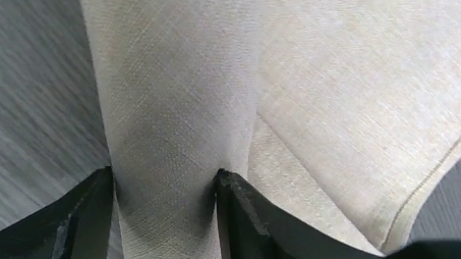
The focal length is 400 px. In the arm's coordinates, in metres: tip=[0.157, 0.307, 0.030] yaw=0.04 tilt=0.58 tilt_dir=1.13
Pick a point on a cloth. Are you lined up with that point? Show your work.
Cloth: pixel (299, 39)
Spot straight below the gripper: (166, 183)
Error right in the image ≈ 0.059 m
Error up in the image ≈ 0.050 m
Image right, in the arm's axes = (cos(yaw), sin(yaw)) = (cos(0.04), sin(0.04)) = (0.999, 0.040)
Image up, in the arm's axes = (-sin(yaw), cos(yaw)) = (-0.040, 0.999)
Move = error right × image right + error up × image up = 0.059 × (0.999, 0.040) + 0.050 × (-0.040, 0.999) = (0.057, 0.052) m
Goal = tip + move = (0.157, 0.307) + (0.057, 0.052) = (0.214, 0.359) m
Distance to move = √(0.057² + 0.052²) = 0.077 m
Lined up (within 0.02 m)? 0.077 ≥ 0.02, so no
